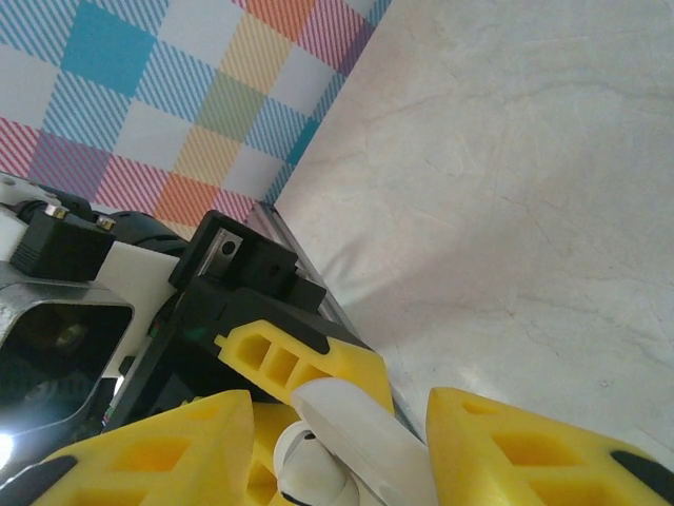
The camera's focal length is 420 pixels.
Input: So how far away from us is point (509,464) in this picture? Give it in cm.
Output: 6.0 centimetres
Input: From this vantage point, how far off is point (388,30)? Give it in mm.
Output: 580 millimetres
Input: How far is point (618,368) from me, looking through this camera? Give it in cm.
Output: 30.9 centimetres
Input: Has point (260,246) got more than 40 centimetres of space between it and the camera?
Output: no
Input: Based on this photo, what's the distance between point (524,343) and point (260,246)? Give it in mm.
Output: 289 millimetres
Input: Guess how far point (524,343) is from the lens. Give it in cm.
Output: 36.3 centimetres
